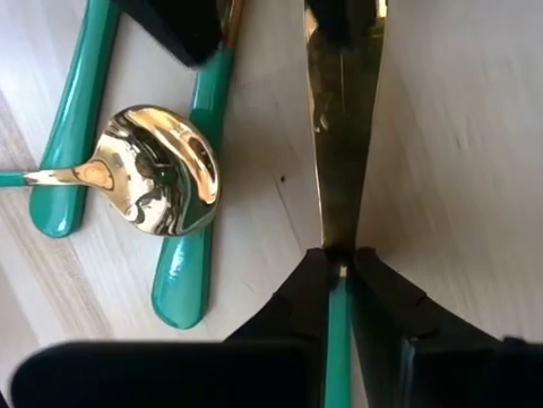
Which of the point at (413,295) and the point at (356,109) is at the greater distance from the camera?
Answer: The point at (356,109), it's more distant.
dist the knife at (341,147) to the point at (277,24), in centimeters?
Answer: About 4.2 cm, straight-line.
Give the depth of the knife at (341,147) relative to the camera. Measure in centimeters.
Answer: Looks like 9.9 cm.
